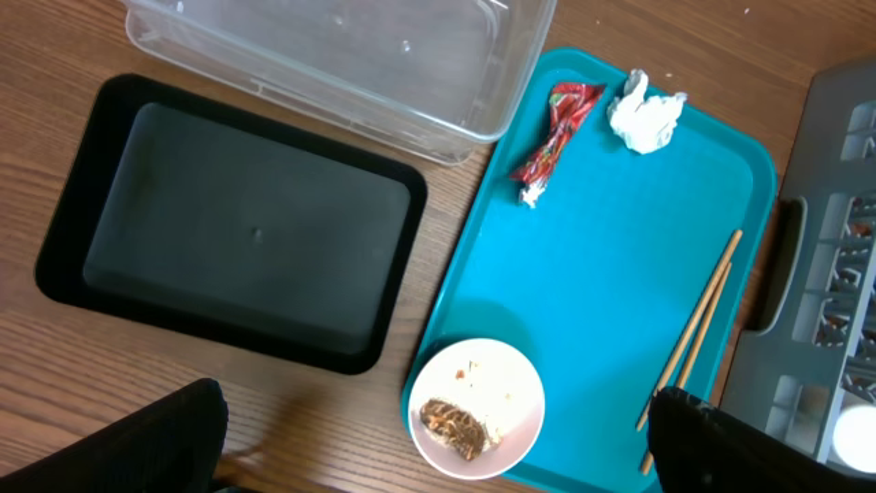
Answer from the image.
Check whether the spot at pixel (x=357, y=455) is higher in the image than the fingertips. no
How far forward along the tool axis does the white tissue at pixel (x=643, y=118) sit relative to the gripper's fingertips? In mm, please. 370
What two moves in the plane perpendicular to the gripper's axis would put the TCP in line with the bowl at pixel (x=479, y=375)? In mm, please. 38 to the right; 215 down
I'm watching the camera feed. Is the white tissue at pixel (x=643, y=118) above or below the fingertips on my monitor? above
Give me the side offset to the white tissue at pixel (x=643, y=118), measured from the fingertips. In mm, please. 198 to the right
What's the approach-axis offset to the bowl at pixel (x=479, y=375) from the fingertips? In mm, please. 247
